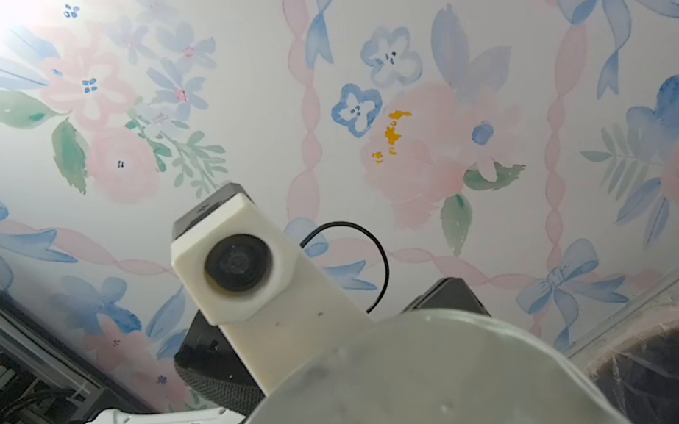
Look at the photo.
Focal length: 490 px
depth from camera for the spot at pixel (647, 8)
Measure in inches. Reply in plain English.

The distance from the camera to the spot at pixel (647, 8) is 22.2 in.

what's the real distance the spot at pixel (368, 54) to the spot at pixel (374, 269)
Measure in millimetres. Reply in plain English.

The spot at pixel (368, 54) and the spot at pixel (374, 269) are 278 mm apart.

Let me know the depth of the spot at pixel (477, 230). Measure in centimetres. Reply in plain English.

Measured from the camera, the spot at pixel (477, 230) is 68.3 cm away.

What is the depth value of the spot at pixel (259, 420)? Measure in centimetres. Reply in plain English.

The distance between the lens and the spot at pixel (259, 420) is 9.3 cm.

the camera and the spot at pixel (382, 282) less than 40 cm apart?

no

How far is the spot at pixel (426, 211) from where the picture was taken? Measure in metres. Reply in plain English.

The camera is separated from the spot at pixel (426, 211) by 0.675 m.

